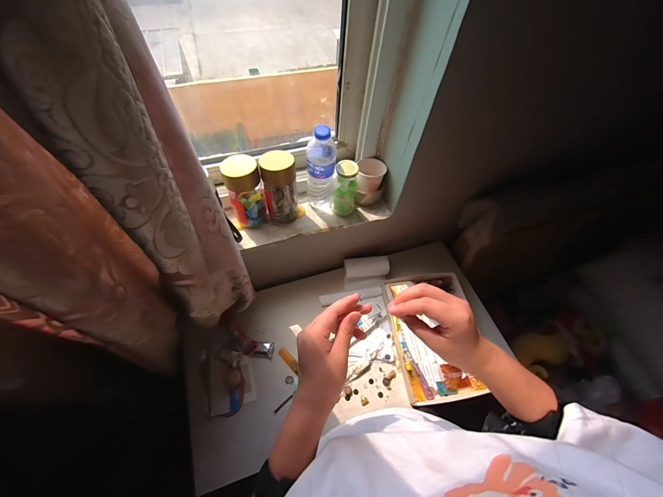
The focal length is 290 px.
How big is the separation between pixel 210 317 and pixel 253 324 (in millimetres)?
193

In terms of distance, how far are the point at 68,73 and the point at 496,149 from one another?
3.741 feet

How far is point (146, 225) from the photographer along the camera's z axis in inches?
11.66

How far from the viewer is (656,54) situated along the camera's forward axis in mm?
502

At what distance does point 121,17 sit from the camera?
228mm

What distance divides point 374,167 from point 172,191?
1.631 ft

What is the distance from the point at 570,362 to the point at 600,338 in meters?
0.124

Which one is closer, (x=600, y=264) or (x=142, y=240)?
(x=142, y=240)

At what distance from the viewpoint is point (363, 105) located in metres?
0.625

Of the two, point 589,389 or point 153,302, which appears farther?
point 589,389

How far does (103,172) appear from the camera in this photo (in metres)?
0.231

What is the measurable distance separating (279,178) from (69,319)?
39.8cm

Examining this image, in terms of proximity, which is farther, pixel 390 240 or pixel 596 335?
pixel 596 335

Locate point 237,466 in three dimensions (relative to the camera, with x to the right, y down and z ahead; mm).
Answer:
(-194, 450, 603)

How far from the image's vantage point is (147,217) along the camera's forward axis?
0.284m

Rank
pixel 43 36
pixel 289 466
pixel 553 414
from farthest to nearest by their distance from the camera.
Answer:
pixel 553 414 → pixel 289 466 → pixel 43 36

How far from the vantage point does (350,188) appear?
0.653 meters

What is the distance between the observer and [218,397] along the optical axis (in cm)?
66.2

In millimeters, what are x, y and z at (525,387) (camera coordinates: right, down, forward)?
(220, 157, 330)

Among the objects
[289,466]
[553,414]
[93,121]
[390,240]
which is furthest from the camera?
[390,240]

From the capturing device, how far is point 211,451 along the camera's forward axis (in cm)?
61.3

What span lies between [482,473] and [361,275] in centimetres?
56.3

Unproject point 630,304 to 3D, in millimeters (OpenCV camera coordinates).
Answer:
(925, 172, 903)
